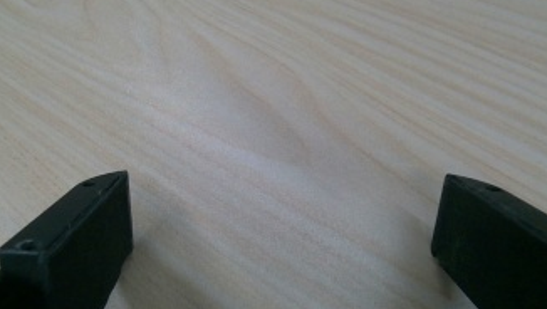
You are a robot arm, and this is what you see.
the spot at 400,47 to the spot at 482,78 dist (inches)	1.2
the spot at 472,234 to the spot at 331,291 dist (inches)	1.5
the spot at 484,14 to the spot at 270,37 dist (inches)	3.5
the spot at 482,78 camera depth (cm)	13.8
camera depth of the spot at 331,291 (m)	0.098
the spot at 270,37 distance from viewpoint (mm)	143
